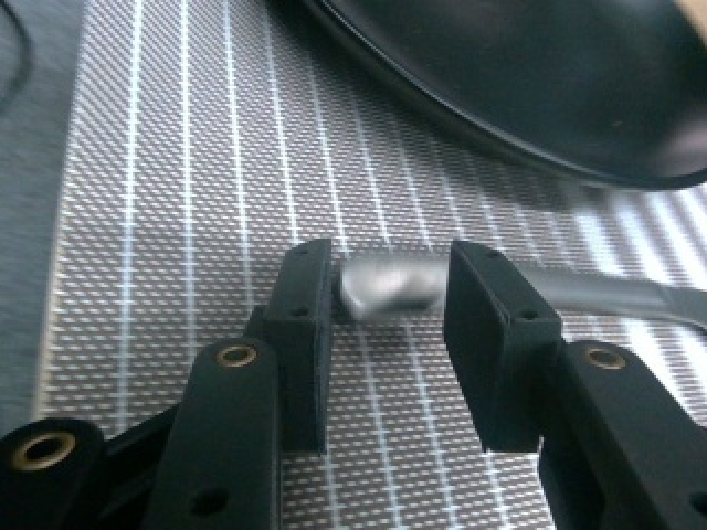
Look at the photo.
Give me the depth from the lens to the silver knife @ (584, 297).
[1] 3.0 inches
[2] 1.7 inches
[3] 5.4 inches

3

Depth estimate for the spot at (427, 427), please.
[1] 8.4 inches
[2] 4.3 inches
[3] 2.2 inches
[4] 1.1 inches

2

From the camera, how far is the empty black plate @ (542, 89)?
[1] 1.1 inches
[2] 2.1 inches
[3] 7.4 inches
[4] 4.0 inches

3

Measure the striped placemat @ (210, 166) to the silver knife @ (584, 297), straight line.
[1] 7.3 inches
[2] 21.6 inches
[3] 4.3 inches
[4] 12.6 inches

3

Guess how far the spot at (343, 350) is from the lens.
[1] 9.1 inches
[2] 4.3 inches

2

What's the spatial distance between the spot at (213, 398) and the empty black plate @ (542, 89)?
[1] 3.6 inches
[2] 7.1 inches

2

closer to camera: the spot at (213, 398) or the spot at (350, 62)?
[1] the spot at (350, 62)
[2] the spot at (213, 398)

2

